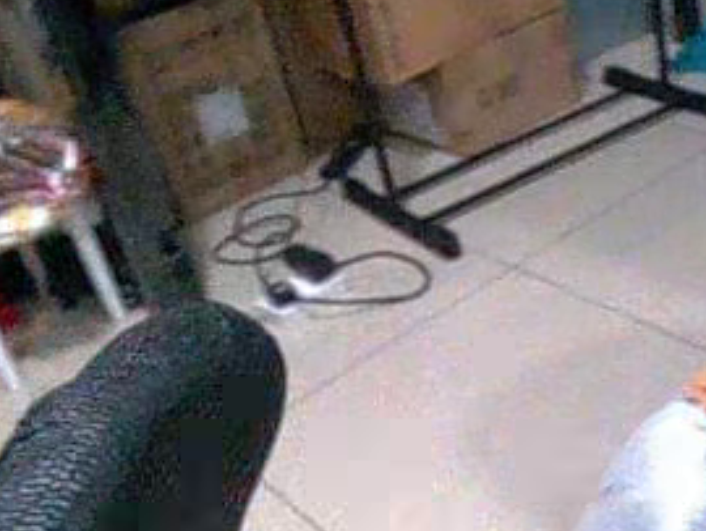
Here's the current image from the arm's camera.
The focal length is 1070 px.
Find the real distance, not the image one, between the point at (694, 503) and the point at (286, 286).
1.060 m
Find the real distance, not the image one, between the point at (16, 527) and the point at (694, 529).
0.689 m
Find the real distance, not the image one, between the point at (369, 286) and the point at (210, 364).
1.651 m
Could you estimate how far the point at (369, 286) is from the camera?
1.741 m
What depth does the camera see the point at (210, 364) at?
0.091 m
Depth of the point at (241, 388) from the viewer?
0.096 m
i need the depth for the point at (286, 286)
1.707 m
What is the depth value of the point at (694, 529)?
0.690 m
